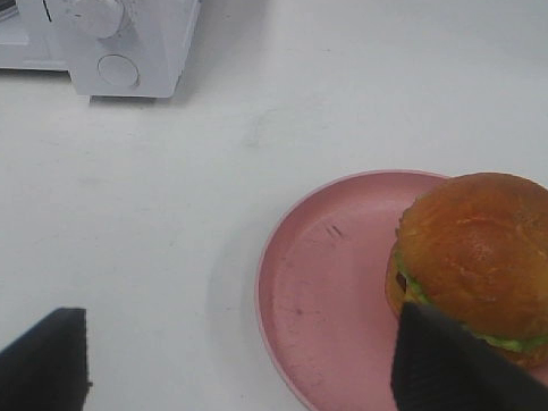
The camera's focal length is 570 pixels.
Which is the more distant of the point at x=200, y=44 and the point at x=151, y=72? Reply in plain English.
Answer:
Of the point at x=200, y=44 and the point at x=151, y=72, the one with the larger depth is the point at x=200, y=44.
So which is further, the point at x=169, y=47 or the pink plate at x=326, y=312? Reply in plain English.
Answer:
Comparing how far the point at x=169, y=47 and the pink plate at x=326, y=312 are from the camera, the farther is the point at x=169, y=47.
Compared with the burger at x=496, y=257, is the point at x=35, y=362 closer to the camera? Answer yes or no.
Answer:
Yes
